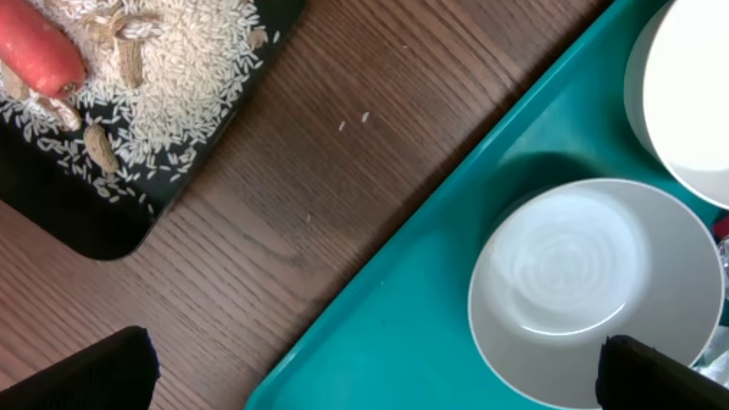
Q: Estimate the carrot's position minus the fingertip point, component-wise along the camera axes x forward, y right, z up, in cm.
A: (13.0, -17.1, 10.6)
